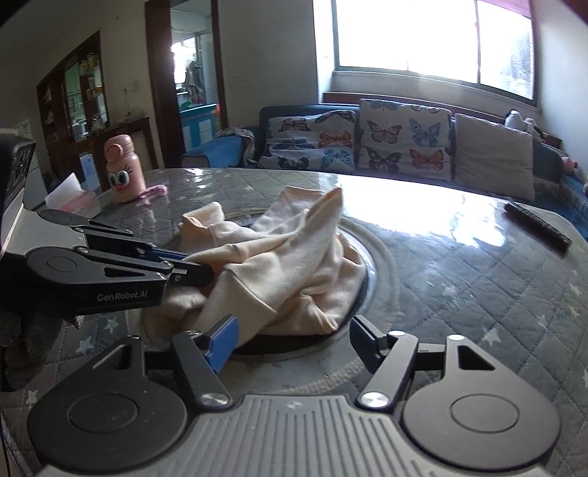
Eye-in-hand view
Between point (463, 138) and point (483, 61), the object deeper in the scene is point (483, 61).
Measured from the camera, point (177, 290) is twenty centimetres away.
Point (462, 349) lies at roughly eight centimetres from the camera.
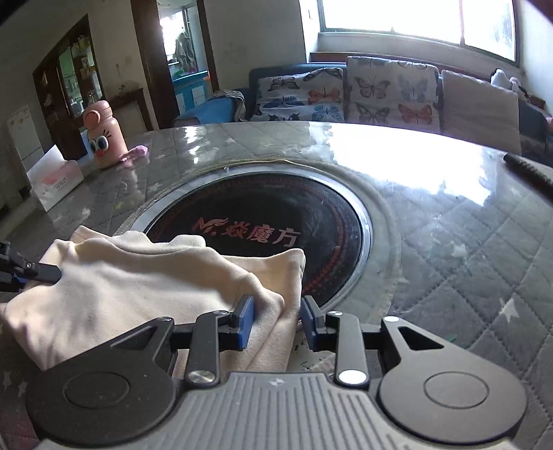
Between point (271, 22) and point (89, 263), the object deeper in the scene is point (271, 22).
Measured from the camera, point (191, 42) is three hundred three centimetres away.
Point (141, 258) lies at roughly eighteen centimetres from the camera.
